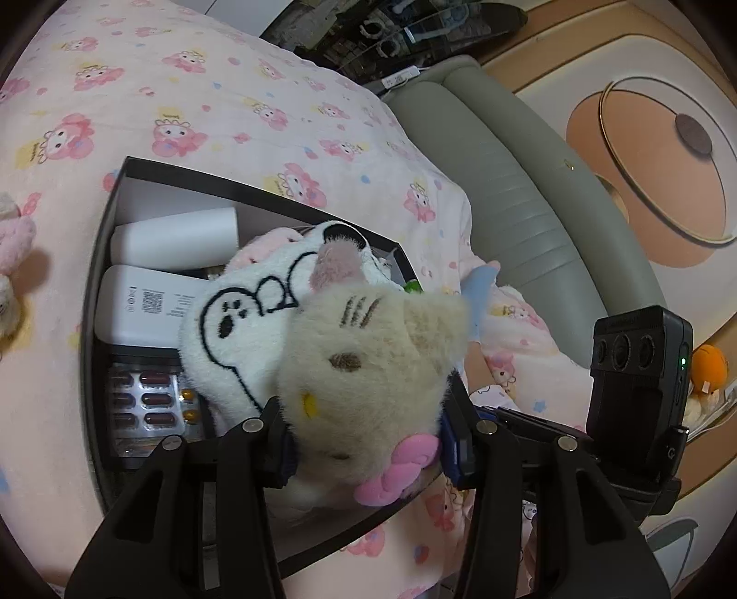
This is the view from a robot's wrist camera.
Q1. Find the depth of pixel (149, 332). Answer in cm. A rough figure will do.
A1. 13 centimetres

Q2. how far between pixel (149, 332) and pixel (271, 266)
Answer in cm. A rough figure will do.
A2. 9 centimetres

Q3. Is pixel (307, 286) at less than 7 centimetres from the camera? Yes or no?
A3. No

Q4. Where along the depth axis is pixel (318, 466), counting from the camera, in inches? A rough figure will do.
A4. 3 inches

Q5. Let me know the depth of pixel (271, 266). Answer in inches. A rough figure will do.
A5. 6 inches

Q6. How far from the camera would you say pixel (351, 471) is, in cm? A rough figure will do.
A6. 7 centimetres

